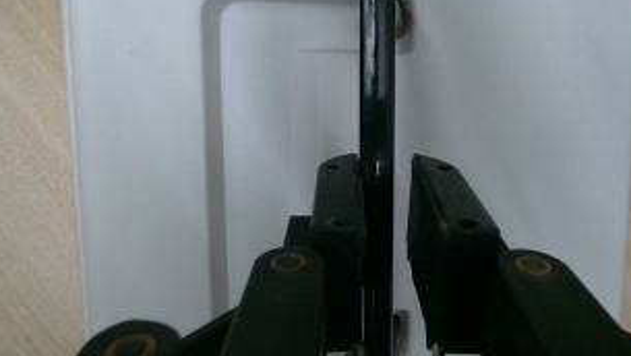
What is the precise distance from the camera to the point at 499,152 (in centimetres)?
14.3

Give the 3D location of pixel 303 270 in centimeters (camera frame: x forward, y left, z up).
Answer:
(7.0, 0.2, -1.4)

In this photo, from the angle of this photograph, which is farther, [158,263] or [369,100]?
[158,263]

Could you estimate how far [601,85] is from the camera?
144 mm

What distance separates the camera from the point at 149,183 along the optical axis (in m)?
0.127

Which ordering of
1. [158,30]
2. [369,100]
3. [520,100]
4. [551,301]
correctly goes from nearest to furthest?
1. [551,301]
2. [369,100]
3. [158,30]
4. [520,100]

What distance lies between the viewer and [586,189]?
15.0cm

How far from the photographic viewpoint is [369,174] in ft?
0.292

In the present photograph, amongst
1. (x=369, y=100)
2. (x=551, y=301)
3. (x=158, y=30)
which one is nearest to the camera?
(x=551, y=301)

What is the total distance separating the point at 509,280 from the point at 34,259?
0.142m

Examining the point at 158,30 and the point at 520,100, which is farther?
the point at 520,100

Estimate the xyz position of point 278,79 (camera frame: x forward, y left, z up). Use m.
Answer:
(0.130, 0.011, 0.029)

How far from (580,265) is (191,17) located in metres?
0.151

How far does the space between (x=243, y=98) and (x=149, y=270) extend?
0.056m

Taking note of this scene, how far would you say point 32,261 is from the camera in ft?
0.481

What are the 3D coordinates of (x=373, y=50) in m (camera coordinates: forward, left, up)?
(0.085, -0.011, 0.024)

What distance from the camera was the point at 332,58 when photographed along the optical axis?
13.3 centimetres

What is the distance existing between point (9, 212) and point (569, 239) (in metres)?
0.183

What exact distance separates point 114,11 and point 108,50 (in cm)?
1.0

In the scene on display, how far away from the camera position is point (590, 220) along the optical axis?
15.2cm

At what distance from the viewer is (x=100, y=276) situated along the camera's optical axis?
130 mm

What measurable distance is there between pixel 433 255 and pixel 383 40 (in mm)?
41
